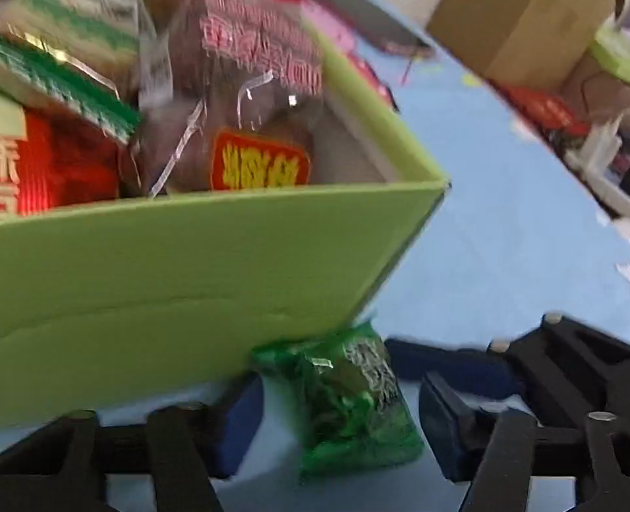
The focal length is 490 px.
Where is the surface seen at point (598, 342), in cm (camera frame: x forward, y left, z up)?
(16.0, -10.6, -3.2)

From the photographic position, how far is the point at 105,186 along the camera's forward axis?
4.70 inches

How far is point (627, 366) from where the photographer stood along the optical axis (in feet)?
0.472

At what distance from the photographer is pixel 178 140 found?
11.5cm

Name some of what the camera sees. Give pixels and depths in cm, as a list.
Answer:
- brown carton (521, 3): 62.6 cm
- green snack packet (356, 412): 14.8 cm
- green cardboard box (106, 286): 9.7 cm
- red packet (7, 161): 10.1 cm
- red label (260, 162): 13.4 cm
- light blue tablecloth (521, 227): 31.1 cm

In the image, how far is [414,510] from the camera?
0.160 meters

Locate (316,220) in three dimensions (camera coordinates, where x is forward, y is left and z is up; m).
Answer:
(0.113, 0.000, 0.008)

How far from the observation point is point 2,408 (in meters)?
0.116

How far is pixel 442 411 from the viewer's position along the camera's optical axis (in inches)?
4.60

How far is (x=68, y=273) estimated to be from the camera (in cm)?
8.9

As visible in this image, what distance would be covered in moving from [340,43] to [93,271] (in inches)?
14.64

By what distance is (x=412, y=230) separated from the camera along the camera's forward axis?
0.447ft

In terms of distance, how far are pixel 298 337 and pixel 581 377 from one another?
101mm

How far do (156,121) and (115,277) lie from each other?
0.042 metres

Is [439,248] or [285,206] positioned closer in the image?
[285,206]

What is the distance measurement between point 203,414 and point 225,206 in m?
0.047

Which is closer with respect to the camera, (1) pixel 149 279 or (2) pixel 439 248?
(1) pixel 149 279

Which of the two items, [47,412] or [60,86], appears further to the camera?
[47,412]
